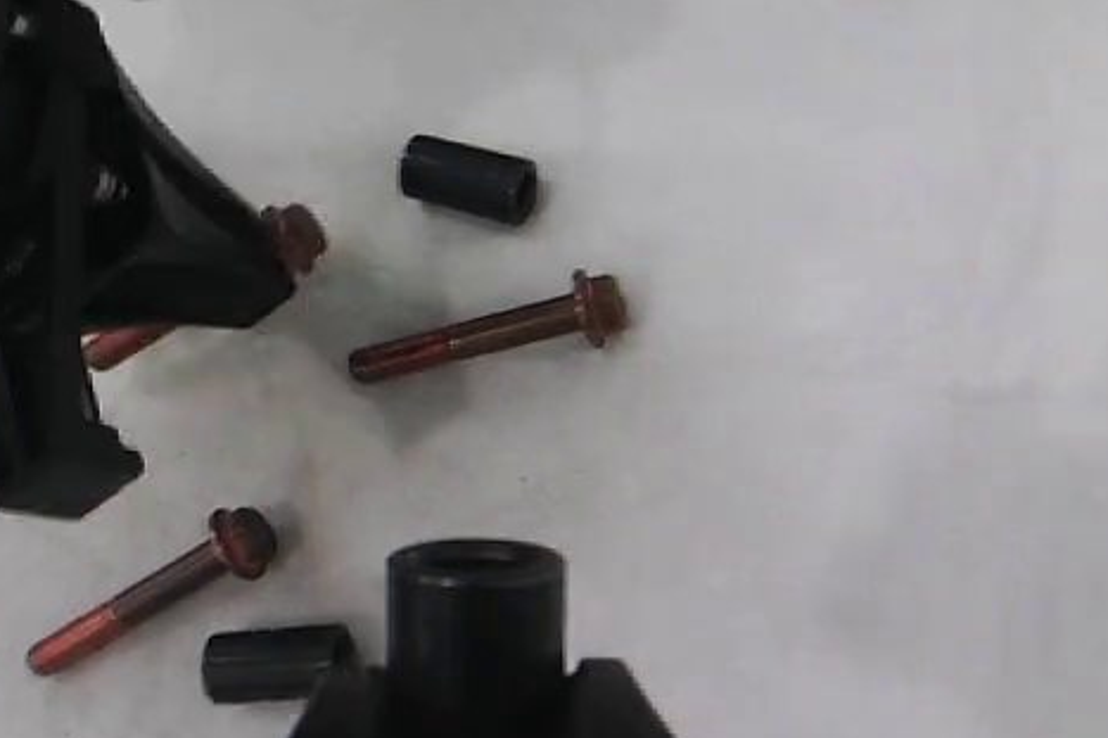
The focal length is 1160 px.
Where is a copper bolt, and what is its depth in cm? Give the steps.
Pixel: (240, 544)
Endpoints: (54, 632), (271, 529)
Apparent size = sqrt((271 - 54)**2 + (632 - 529)**2) = 240 px
True size ~ 6.4 cm
Depth = focal length * true size / apparent size = 1160 * 6.4 / 240 = 30.9 cm
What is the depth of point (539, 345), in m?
0.296
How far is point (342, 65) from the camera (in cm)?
33.3
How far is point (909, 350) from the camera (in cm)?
27.3
